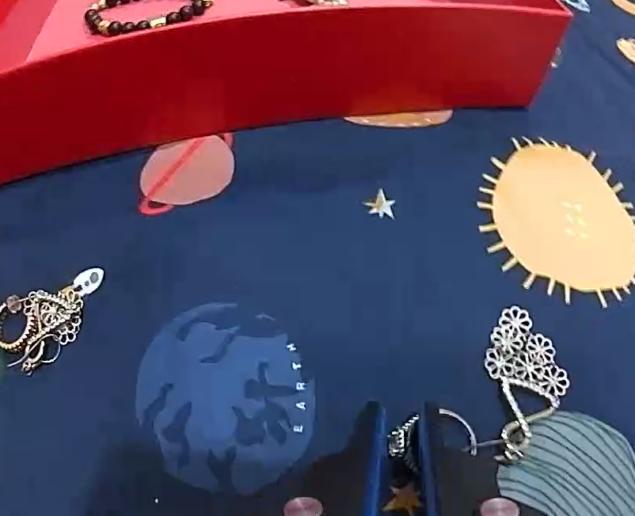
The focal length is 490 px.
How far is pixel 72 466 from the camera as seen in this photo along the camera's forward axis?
115 millimetres

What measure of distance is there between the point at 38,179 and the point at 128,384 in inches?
3.75

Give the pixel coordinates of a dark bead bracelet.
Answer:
(147, 6)

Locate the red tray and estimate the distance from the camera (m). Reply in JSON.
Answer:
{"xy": [243, 91], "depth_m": 0.161}

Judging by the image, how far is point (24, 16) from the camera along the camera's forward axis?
0.204 meters

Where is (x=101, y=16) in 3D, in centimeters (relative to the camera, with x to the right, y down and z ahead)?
(-12.6, -13.5, 23.1)

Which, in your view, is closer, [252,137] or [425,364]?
[425,364]

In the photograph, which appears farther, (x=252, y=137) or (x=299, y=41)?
(x=252, y=137)

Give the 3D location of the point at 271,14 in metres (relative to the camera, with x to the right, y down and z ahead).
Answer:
(-0.016, -0.074, 0.135)

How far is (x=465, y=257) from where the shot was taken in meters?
0.151

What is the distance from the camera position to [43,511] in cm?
10.7

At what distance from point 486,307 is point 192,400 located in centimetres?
9.1

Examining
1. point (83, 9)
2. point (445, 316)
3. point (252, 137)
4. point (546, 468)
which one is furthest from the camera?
point (83, 9)

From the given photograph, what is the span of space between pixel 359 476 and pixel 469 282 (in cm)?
7.9

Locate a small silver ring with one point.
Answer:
(401,438)

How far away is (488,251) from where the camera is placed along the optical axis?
0.499 ft

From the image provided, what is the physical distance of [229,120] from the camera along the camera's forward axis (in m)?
0.171

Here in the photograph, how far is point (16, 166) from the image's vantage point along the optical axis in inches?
6.28

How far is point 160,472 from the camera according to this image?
4.56 inches

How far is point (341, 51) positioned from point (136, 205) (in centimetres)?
8.6
